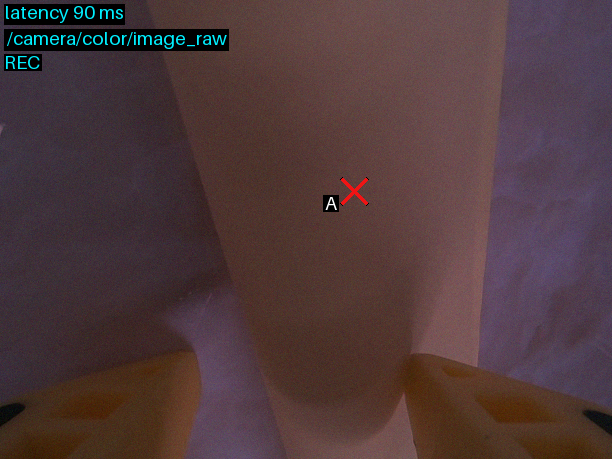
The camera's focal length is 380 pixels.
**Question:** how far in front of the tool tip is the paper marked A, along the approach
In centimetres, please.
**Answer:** 1.9 centimetres

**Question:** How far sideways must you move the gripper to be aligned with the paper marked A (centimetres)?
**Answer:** 1.3 centimetres to the right

